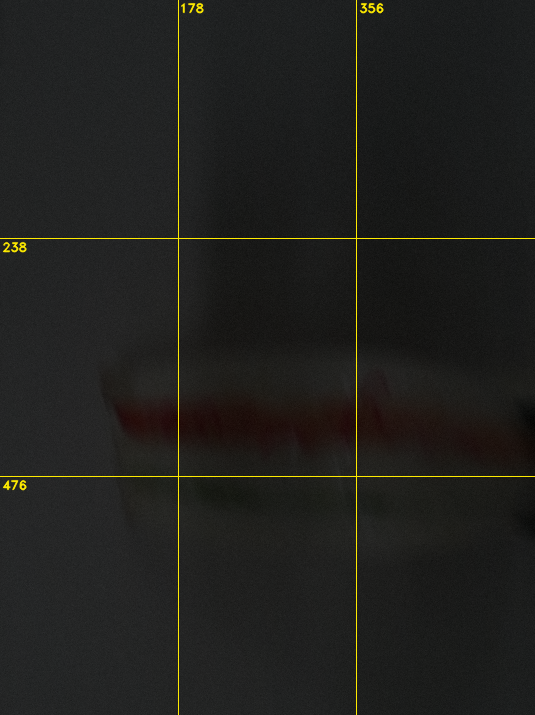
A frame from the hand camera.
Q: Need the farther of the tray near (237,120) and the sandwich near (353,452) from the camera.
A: the tray
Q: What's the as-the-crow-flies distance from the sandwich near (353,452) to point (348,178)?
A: 139mm
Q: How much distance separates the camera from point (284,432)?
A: 141mm
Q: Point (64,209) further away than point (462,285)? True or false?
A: false
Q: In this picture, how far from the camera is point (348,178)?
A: 240mm
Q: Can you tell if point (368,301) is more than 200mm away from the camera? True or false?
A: true
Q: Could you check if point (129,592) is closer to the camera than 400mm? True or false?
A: true
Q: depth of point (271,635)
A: 218mm
